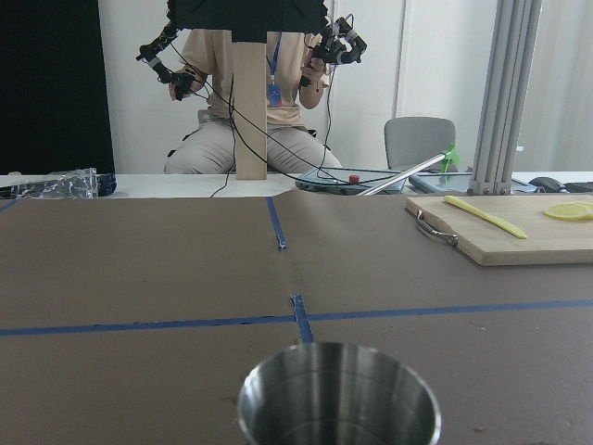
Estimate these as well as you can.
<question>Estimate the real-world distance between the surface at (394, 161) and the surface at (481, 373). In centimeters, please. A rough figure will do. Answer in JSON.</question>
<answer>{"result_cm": 206}</answer>
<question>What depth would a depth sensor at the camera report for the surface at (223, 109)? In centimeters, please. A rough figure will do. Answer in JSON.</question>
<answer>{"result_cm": 171}</answer>
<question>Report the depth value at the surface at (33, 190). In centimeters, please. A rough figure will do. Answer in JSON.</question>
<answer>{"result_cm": 93}</answer>
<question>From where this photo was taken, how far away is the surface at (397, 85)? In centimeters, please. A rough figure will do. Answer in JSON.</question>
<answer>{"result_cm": 264}</answer>
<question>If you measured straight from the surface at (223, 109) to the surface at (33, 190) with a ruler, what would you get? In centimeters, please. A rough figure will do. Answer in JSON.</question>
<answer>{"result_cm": 92}</answer>
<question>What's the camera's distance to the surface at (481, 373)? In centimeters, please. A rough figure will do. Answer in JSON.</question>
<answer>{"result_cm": 30}</answer>
